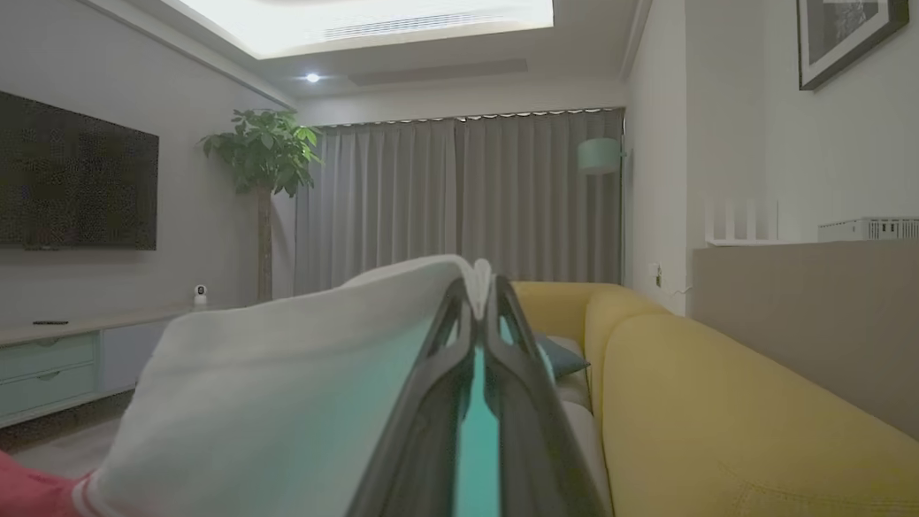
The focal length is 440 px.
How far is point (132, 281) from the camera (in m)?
2.608
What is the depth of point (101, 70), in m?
2.442
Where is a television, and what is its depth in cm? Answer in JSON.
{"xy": [34, 168], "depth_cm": 203.9}
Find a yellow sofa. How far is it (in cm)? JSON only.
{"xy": [749, 415], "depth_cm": 50.6}
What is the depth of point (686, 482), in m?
0.476
